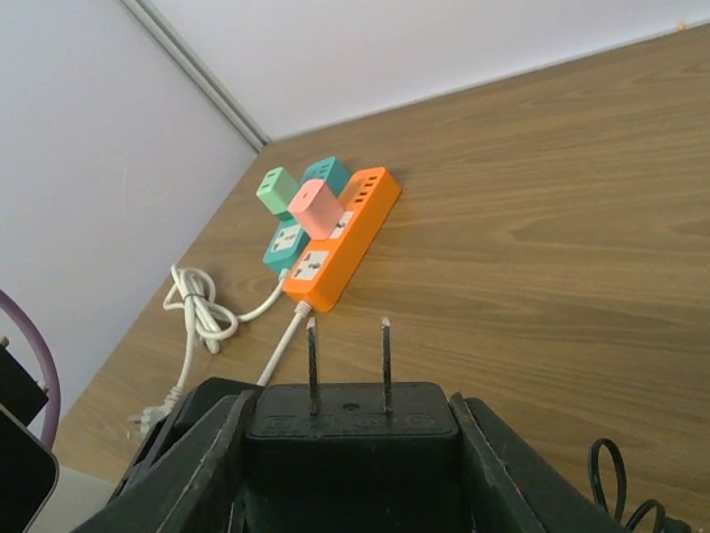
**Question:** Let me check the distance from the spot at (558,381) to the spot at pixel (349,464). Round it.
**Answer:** I'd say 0.25m.

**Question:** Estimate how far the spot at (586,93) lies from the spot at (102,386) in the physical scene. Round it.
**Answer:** They're about 0.65m apart.

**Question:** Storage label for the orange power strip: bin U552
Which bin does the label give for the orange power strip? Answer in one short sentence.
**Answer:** The orange power strip goes in bin U552.

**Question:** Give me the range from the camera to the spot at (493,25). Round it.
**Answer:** It's roughly 0.53m from the lens.

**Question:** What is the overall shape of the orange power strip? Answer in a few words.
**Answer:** A long rectangular block.

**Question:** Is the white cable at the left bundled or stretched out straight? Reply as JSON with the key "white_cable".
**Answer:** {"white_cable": "bundled"}

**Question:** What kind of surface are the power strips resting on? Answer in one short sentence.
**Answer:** They are resting on a brown surface with a wood-grain look.

